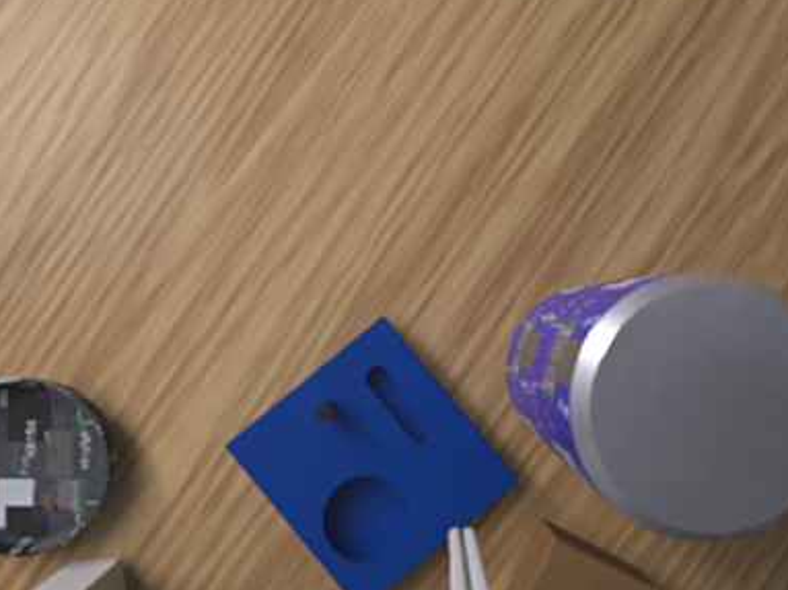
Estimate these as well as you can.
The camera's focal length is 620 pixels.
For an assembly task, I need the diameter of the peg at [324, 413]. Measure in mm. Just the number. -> 7
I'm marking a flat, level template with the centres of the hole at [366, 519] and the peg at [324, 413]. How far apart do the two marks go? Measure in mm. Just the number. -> 50
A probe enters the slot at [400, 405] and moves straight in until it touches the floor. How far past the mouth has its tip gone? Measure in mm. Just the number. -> 8
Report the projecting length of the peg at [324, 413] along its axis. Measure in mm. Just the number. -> 14
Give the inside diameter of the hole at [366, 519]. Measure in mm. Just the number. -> 37
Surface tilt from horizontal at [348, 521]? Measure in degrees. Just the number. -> 0
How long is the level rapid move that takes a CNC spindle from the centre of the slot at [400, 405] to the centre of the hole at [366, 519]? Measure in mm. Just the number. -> 50
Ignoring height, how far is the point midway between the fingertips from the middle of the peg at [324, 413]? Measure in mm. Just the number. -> 46
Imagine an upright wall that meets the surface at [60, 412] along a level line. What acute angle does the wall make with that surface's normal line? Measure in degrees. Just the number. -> 0
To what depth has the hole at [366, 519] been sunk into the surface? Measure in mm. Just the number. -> 12
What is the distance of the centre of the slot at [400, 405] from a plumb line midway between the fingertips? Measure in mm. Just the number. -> 19
